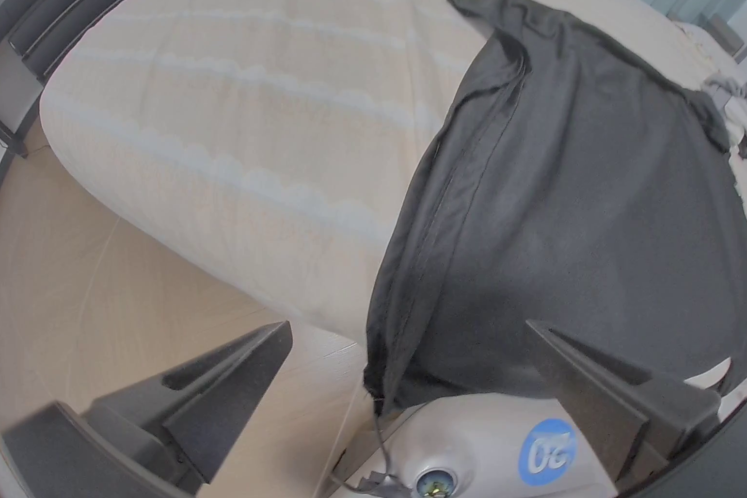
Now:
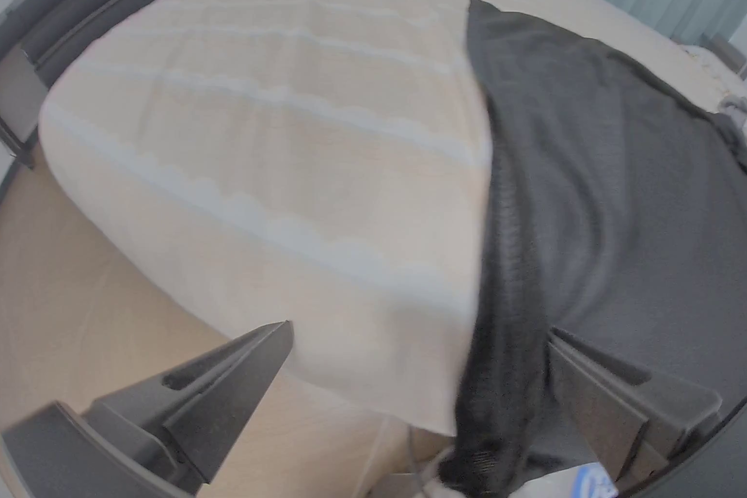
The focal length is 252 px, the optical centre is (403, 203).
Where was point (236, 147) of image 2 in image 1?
[220, 118]
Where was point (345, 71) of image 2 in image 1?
[311, 49]
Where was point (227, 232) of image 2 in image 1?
[213, 184]
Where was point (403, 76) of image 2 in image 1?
[361, 52]
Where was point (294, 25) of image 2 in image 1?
[271, 8]
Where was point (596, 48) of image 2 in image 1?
[563, 19]
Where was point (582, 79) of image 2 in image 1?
[541, 50]
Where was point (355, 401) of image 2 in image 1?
[308, 315]
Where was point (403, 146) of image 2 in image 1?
[353, 113]
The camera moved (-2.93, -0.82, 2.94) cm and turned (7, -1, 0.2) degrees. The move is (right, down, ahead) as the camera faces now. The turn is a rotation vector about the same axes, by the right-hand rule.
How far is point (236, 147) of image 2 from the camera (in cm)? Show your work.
Same point in image 1: (220, 118)
Lens distortion: too large to triangulate
Estimated depth: about 11.7 cm
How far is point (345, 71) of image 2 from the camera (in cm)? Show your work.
Same point in image 1: (311, 49)
Lens distortion: too large to triangulate
Estimated depth: about 15.6 cm
